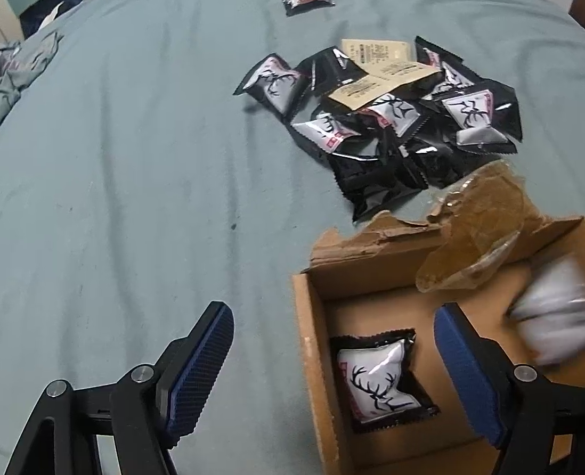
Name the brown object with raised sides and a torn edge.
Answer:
A cardboard box
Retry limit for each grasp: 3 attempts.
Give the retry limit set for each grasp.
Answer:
3 attempts
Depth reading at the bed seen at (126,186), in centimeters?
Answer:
28
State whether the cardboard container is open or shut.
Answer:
Open
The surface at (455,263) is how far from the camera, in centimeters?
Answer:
15
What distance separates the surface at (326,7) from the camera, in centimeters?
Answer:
36
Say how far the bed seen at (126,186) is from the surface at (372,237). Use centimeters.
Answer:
24
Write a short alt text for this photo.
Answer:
A gripper reaches over an open cardboard box beside a pile of small black-and-white packets on a grey-green cloth.
